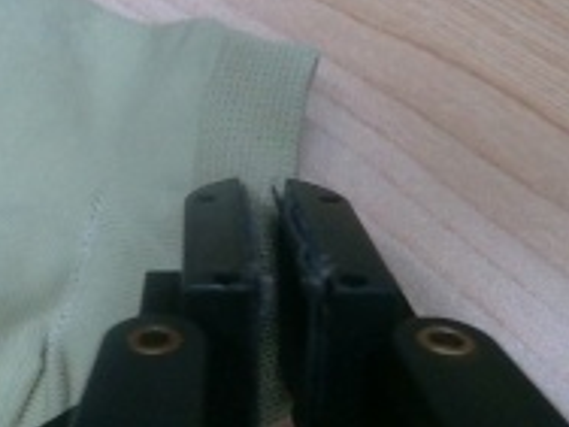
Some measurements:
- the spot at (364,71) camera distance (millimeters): 140
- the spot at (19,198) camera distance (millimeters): 101
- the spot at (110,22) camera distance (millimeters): 120
